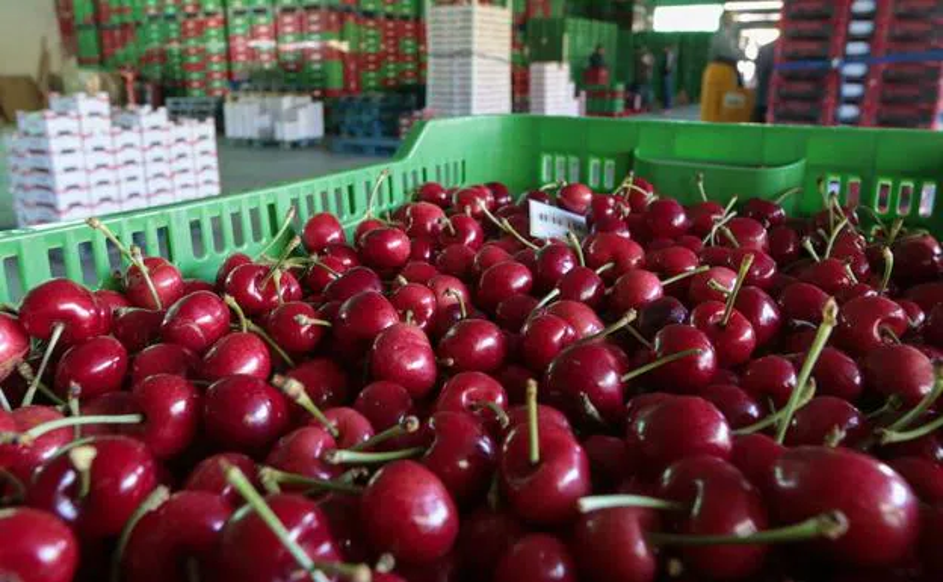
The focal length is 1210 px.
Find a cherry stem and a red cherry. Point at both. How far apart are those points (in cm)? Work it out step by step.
Cherry stem: at (766, 537), depth ≈ 24.7 cm
Red cherry: at (95, 486), depth ≈ 26.4 cm
Difference in the image plane ≈ 14.3 cm
Depth difference = 26.4 - 24.7 = 1.7 cm
Distance = √(difference in the image plane² + depth difference²) = √(14.3² + 1.7²) = 14.4 cm
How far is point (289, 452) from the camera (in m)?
0.286
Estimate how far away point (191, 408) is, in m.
0.308
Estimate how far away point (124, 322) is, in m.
0.370
